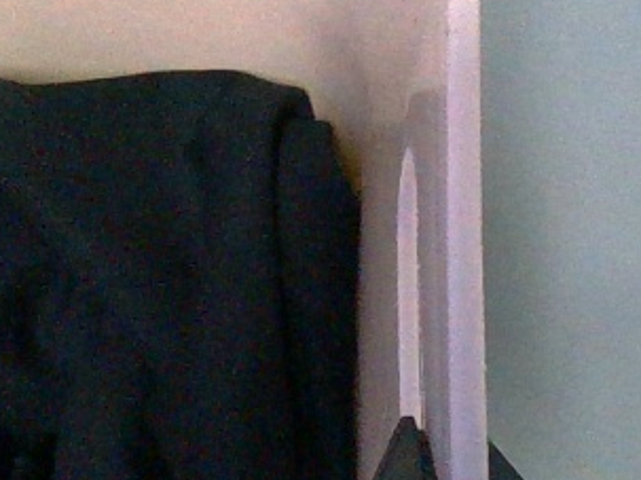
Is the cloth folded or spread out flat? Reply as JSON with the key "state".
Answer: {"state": "folded"}
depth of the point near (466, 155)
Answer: 8cm
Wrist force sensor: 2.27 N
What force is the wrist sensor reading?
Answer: The wrist force sensor reads 2.27 N.
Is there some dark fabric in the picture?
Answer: Yes, there is.
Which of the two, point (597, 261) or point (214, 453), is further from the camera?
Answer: Point (597, 261)
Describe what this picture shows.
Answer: A dark, folded piece of cloth lies inside a pale bin or box with a slot in its side, with a plain grey-blue surface to the right and dark gripper tips at the bottom edge.
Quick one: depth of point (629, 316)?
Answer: 32cm
